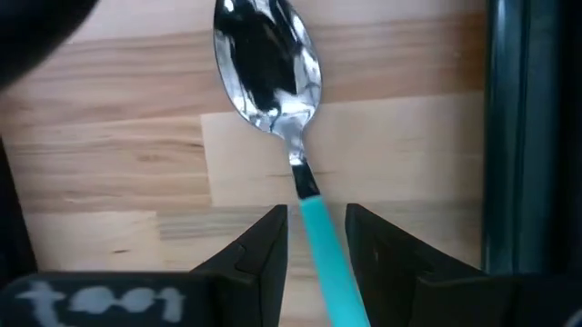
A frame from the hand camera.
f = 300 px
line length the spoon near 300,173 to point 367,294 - 6 centimeters
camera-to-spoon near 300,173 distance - 13 centimeters
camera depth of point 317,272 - 13 centimeters
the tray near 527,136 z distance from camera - 11 centimeters
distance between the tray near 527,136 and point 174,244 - 16 centimeters
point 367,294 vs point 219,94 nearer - point 367,294
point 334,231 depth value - 13 centimeters
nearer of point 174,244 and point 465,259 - point 465,259
